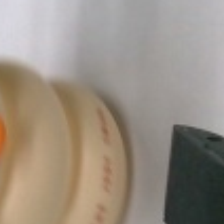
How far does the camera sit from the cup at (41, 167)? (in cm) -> 16.2 cm
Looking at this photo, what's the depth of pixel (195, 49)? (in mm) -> 200 mm
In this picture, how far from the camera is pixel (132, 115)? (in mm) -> 215 mm
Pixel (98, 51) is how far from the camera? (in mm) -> 242 mm
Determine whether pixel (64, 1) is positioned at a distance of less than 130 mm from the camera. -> No
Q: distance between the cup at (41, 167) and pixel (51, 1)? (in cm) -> 15.1 cm
